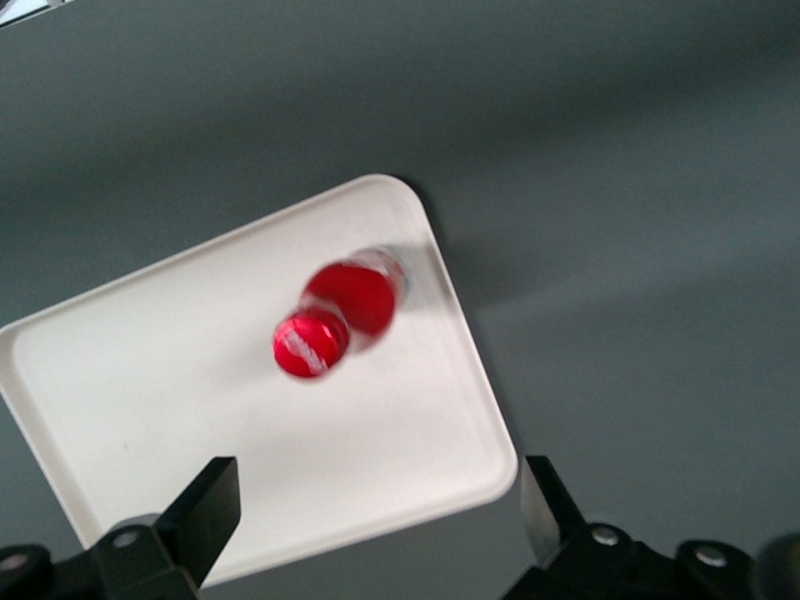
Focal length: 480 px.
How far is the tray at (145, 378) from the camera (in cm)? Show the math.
Physical size ≈ 27.1 cm
Edge pixels: (192, 248), (309, 556)
Size in the image = √((309 − 192)² + (556 − 248)²) = 329 px
Depth = focal length × physical size / size in the image = 480 × 27.1 / 329 = 39.5 cm
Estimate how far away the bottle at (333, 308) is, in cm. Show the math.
Physical size ≈ 4.4 cm
Edge pixels: (307, 282), (370, 344)
Size in the image = √((370 − 307)² + (344 − 282)²) = 88 px
Depth = focal length × physical size / size in the image = 480 × 4.4 / 88 = 24.0 cm
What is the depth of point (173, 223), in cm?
36.1
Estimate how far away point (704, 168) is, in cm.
33.3
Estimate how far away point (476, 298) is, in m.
0.359
